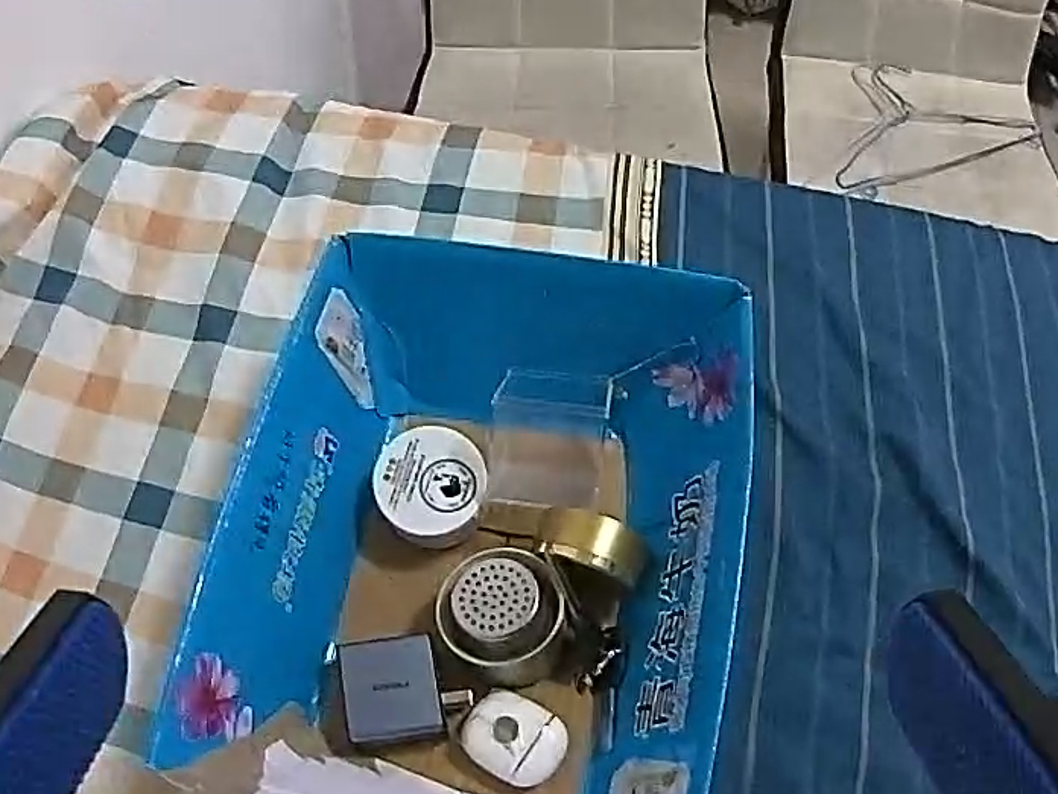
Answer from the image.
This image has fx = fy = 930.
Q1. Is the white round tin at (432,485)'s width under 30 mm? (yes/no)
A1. No.

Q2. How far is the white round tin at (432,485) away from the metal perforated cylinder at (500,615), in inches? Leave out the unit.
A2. 3.8

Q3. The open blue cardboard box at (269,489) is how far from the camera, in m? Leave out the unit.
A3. 0.498

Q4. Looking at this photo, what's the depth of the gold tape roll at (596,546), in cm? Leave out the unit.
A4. 50.7

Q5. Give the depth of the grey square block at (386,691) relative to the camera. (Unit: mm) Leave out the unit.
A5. 483

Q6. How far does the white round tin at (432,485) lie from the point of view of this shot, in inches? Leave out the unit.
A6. 21.6

